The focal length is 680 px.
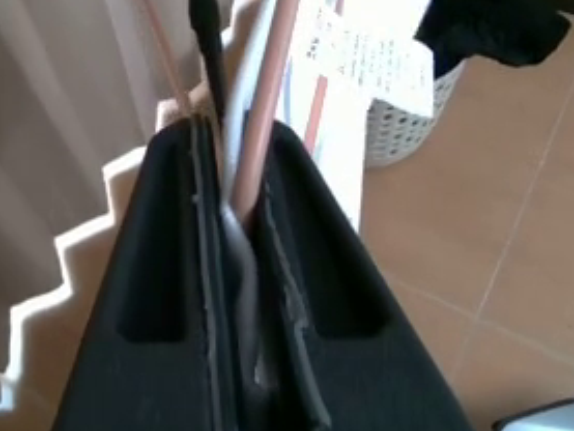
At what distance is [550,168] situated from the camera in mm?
1489

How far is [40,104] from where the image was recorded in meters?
1.018

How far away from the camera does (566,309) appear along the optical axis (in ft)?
4.422

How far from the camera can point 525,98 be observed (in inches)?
62.03

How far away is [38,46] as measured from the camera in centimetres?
94.4

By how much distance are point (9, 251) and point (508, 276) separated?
3.082 feet

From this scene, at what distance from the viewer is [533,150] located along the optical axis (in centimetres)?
151.2

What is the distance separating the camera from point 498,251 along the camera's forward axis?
1.412 m

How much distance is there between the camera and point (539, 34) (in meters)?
1.251

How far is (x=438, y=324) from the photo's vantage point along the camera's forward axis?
1.350 m

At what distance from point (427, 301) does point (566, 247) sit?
0.286 m

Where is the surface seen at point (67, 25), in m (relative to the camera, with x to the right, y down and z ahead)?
(-0.339, -0.293, 0.986)

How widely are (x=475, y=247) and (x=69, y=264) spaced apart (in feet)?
2.700

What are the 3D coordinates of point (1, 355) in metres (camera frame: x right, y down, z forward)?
(-0.564, 0.279, 1.276)

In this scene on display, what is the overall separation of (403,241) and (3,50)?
882mm

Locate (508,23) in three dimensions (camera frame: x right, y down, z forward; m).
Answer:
(0.380, -0.337, 1.231)
